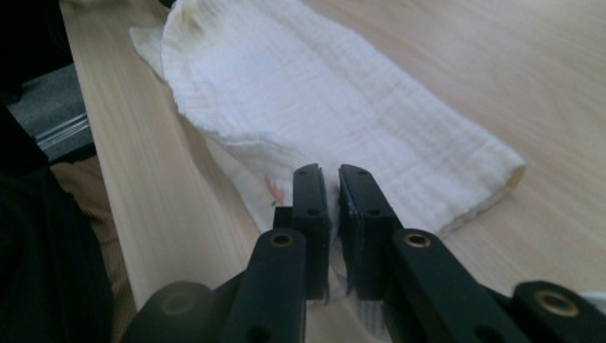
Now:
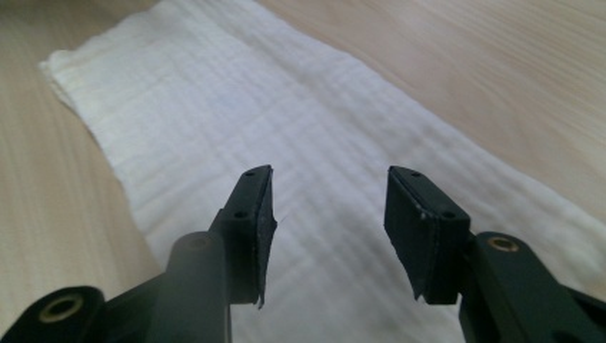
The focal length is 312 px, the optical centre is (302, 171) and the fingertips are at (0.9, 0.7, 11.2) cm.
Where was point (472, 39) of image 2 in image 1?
[515, 35]
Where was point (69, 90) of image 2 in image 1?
[151, 64]
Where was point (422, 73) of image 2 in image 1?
[463, 58]
